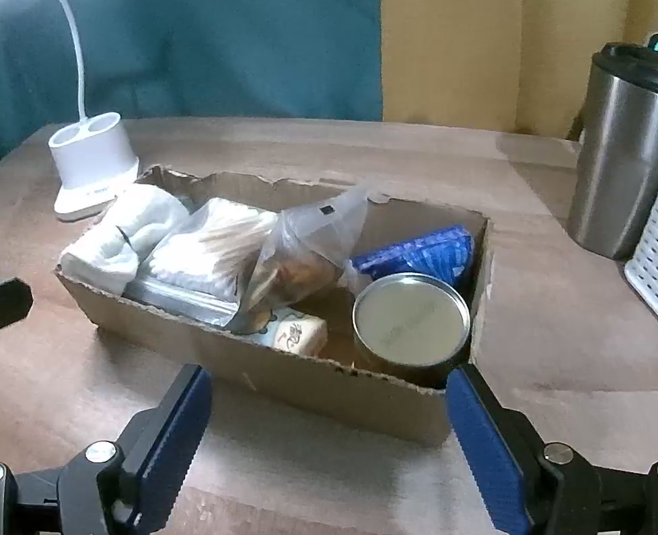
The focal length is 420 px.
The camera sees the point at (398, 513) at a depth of 18.0 cm.
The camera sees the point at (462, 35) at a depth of 37.4 cm.
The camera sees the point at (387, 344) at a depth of 17.9 cm.
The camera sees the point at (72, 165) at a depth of 37.5 cm.
